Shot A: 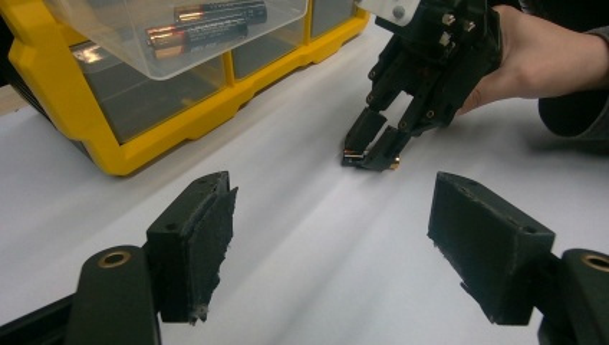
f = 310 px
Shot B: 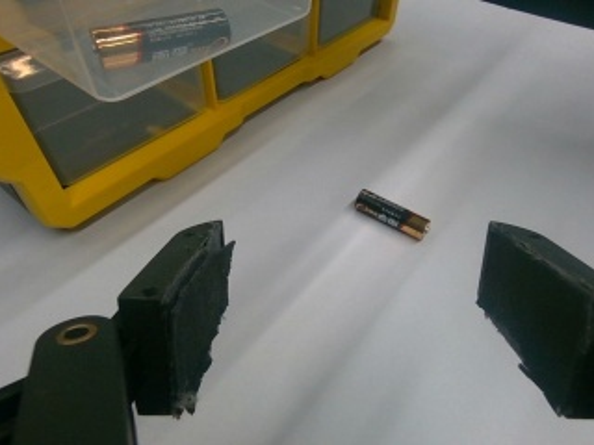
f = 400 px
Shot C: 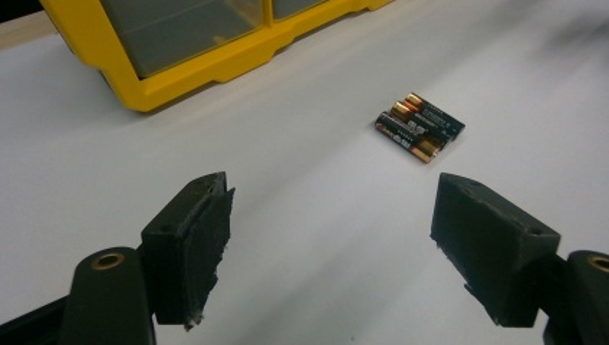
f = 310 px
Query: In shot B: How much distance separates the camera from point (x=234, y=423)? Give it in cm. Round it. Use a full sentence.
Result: Point (x=234, y=423) sits 18 centimeters from the camera.
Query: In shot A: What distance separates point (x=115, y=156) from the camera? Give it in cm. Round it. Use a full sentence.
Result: The estimated depth of point (x=115, y=156) from the camera is 23 centimeters.
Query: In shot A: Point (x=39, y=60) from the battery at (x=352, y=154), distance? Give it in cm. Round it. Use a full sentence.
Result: Going straight from point (x=39, y=60) to the battery at (x=352, y=154) covers 22 centimeters.
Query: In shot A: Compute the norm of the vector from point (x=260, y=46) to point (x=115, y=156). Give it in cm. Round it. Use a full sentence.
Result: Measured point to point, point (x=260, y=46) and point (x=115, y=156) are 17 centimeters apart.
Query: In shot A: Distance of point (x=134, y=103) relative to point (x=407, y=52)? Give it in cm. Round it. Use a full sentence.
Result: From point (x=407, y=52) to point (x=134, y=103) it is 21 centimeters.
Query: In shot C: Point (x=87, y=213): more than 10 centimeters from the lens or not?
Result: Yes.
